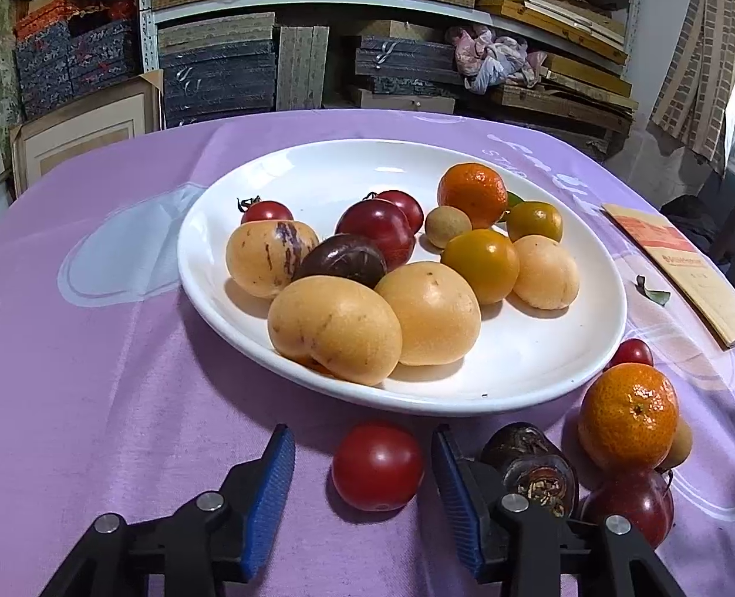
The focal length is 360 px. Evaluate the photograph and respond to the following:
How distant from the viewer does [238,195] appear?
0.224 metres

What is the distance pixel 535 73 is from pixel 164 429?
4.888 ft

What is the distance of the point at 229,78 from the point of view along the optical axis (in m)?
0.999

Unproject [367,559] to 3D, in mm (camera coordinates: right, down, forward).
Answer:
(0, 87, 98)

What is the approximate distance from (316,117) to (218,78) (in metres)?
0.807

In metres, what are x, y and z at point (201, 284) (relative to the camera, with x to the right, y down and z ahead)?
(-0.071, -0.007, 0.143)

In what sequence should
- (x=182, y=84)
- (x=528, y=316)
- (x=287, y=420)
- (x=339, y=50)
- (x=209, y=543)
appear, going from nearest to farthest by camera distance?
(x=209, y=543), (x=287, y=420), (x=528, y=316), (x=182, y=84), (x=339, y=50)

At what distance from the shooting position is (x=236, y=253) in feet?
0.490

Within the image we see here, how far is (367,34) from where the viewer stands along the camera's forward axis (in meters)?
1.036

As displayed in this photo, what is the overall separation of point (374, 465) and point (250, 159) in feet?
1.136

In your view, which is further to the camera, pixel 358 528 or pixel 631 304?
pixel 631 304

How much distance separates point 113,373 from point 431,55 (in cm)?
134.6

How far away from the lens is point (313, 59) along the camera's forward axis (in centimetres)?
104.0

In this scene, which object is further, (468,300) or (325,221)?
(325,221)

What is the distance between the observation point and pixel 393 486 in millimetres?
100

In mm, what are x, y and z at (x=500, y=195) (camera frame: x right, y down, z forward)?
(86, -69, 219)

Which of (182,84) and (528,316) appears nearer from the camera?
(528,316)

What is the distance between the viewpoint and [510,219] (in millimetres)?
217

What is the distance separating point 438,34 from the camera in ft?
3.666

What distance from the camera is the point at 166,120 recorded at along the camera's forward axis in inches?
40.22

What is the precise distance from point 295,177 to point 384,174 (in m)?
0.075

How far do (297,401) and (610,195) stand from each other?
0.480 metres

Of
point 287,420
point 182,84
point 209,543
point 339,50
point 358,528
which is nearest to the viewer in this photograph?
point 209,543
